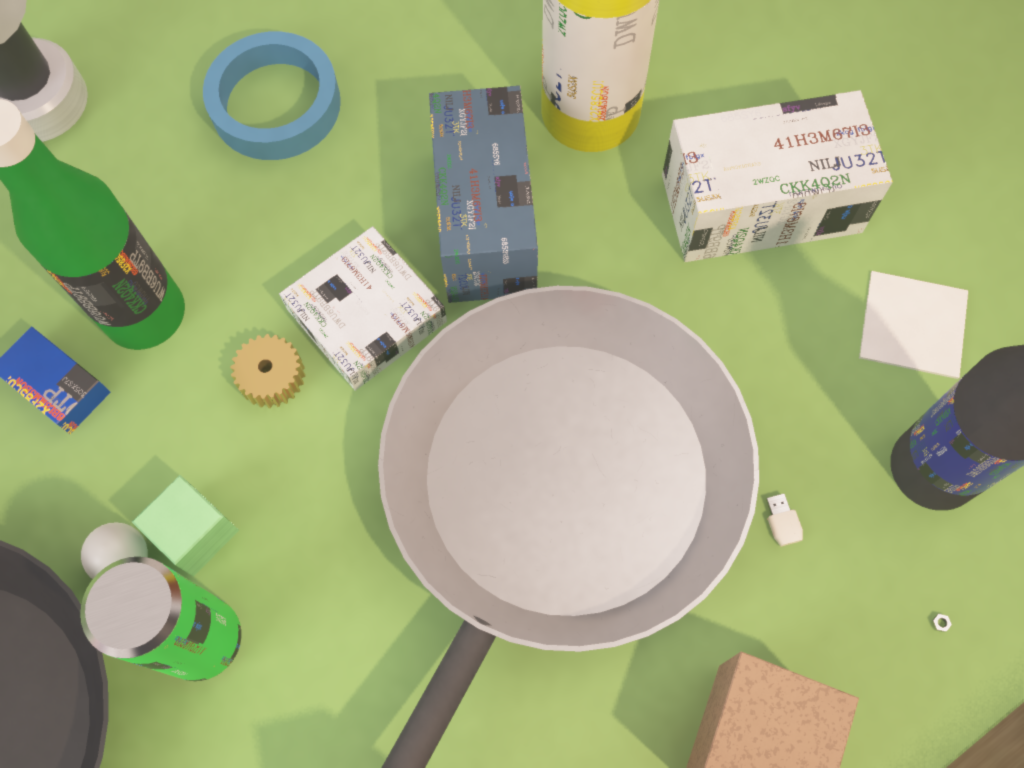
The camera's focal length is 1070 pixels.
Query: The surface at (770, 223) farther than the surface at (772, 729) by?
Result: 0.152 m.
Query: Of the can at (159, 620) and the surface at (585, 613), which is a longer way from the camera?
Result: The surface at (585, 613).
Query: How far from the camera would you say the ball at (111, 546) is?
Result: 0.668 m.
